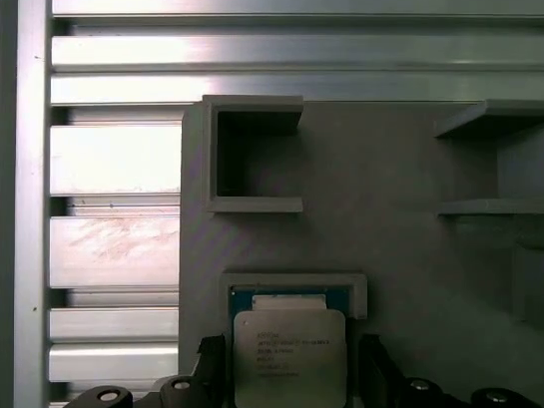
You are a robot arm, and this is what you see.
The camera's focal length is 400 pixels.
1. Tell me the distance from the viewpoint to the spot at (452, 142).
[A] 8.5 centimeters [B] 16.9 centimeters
B
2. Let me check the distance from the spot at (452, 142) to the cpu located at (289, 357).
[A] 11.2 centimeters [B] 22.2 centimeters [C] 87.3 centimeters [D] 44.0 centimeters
A
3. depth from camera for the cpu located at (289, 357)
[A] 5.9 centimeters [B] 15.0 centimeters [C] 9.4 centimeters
B
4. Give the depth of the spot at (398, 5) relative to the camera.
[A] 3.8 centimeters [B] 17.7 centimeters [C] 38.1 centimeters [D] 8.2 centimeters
B
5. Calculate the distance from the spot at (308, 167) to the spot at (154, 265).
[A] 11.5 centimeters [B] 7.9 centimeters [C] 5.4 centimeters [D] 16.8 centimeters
B
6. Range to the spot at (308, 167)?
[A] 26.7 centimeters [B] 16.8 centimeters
B
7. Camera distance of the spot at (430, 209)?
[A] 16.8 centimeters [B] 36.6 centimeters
A
